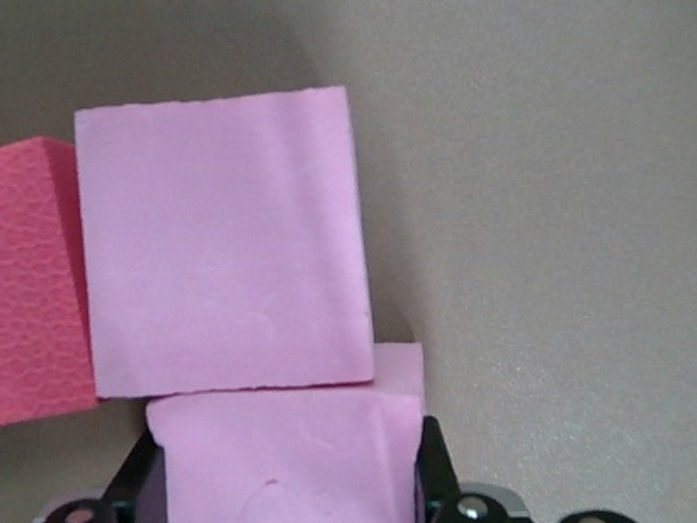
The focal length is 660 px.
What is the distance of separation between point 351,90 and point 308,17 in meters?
0.026

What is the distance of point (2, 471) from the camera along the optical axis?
204 mm

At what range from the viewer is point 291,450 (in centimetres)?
13.6

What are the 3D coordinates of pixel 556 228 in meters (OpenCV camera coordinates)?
(0.061, -0.010, 0.195)

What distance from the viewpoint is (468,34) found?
19.4 cm

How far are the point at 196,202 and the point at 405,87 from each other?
8.8cm

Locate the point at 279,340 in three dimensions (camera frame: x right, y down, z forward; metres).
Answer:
(-0.014, 0.016, 0.135)

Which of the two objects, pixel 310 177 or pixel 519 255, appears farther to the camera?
pixel 519 255

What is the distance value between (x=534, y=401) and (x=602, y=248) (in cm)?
4.9

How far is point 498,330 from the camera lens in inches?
7.77

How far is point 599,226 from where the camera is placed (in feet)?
0.640

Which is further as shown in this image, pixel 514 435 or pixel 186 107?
pixel 514 435

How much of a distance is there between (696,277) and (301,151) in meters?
0.130

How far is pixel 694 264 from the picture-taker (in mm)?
195

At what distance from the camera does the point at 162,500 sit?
0.140 meters

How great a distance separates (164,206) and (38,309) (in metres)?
0.037

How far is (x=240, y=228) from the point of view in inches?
5.26

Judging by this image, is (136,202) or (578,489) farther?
(578,489)

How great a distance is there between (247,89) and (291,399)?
0.103 meters

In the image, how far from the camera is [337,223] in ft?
0.441

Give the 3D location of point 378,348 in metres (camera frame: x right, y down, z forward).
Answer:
(0.008, 0.022, 0.171)
